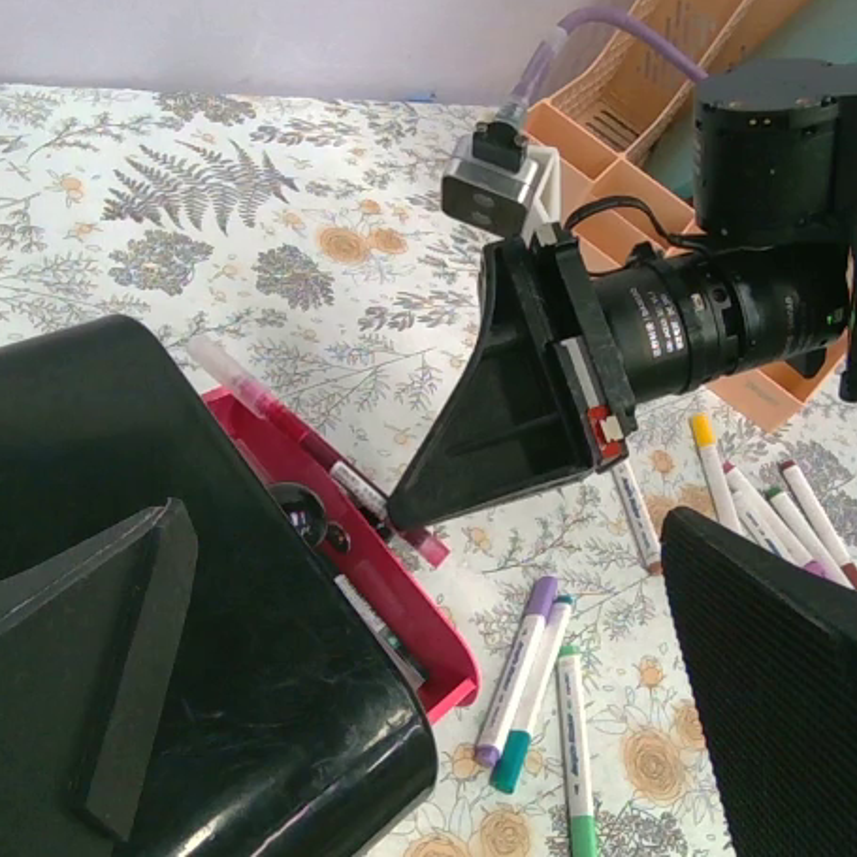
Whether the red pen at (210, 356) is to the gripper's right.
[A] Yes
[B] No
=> B
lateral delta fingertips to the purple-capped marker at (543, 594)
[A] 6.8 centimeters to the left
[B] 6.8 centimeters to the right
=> B
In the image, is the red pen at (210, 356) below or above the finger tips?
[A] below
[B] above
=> B
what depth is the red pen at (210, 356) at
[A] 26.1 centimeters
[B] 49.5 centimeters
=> B
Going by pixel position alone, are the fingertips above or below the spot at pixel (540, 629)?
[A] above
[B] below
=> A
